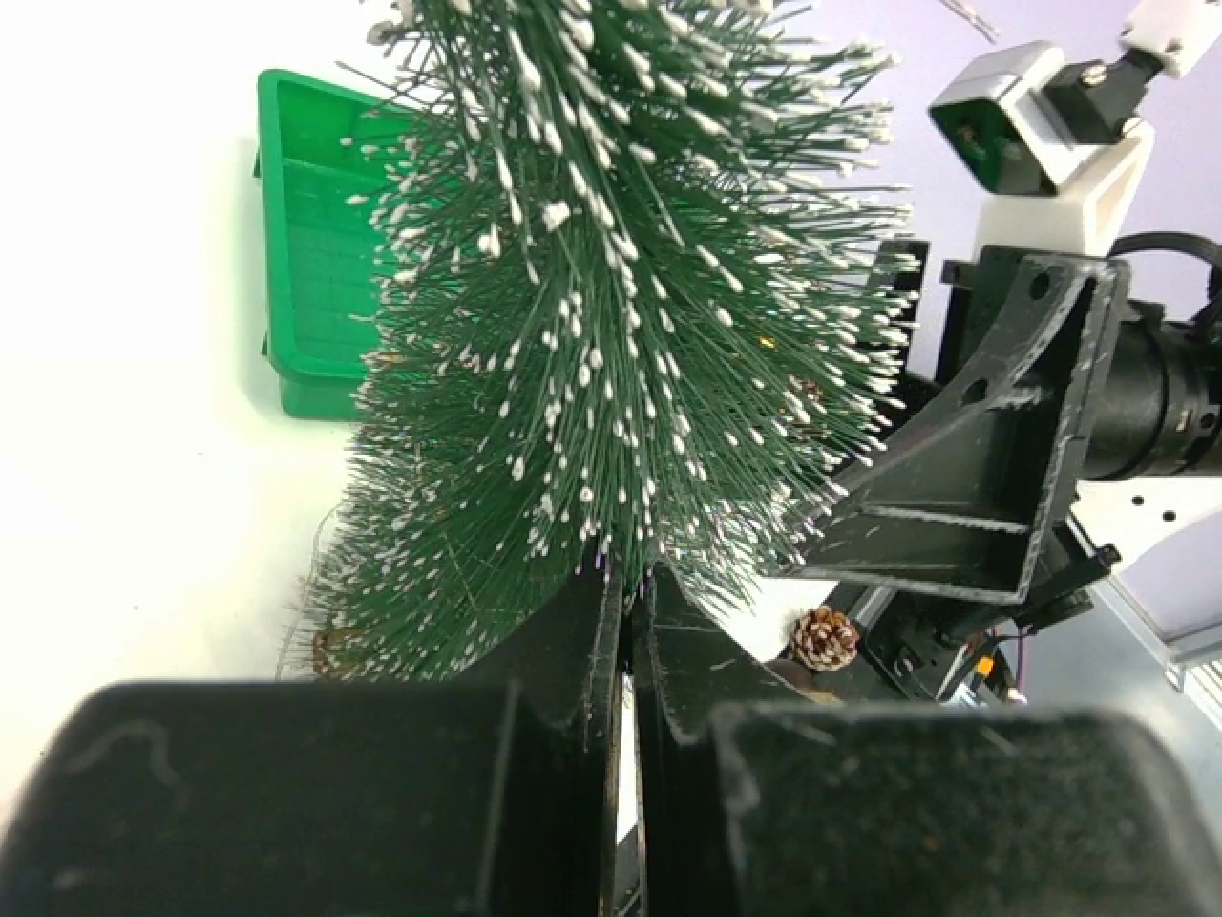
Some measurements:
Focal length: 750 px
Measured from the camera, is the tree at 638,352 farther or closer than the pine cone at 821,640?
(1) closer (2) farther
1
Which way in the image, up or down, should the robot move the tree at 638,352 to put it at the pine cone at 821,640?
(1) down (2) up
1
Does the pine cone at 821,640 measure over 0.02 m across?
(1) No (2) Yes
2
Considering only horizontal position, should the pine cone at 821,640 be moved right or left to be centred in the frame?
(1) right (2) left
2
